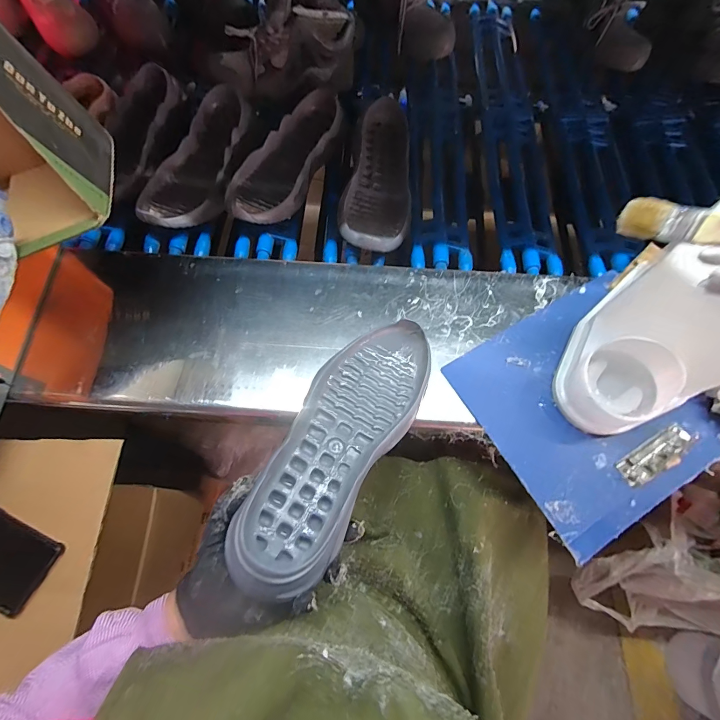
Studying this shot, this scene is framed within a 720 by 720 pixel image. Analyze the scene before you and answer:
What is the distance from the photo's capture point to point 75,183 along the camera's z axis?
0.334 m

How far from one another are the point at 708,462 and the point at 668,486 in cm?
5.9

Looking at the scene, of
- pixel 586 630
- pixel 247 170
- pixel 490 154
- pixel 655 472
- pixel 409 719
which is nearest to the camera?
pixel 409 719

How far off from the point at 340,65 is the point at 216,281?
486 millimetres

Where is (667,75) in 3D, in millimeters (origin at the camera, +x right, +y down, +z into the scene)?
(660, -612, 787)

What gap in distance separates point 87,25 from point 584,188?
1034mm

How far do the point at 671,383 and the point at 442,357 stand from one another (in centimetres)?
23.5

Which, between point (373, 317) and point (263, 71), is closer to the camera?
point (373, 317)

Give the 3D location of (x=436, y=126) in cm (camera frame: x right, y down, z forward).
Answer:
(14.2, -43.5, 68.2)

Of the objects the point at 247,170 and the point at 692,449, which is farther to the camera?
the point at 247,170

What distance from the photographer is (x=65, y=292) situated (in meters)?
0.546

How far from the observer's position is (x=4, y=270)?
363mm

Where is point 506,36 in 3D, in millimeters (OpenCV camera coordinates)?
(330, -731, 827)

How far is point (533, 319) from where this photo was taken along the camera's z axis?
0.498m

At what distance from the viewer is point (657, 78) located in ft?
2.623

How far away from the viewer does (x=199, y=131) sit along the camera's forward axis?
24.98 inches

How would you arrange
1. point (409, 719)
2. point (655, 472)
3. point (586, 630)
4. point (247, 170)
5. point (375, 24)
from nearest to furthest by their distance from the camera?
point (409, 719)
point (655, 472)
point (247, 170)
point (375, 24)
point (586, 630)

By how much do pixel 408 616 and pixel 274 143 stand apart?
0.731 meters

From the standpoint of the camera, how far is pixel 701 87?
76.0cm

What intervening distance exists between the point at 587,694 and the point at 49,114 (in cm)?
143.3

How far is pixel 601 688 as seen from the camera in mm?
890

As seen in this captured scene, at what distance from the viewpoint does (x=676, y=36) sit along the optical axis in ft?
2.451

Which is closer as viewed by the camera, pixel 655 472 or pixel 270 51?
pixel 655 472
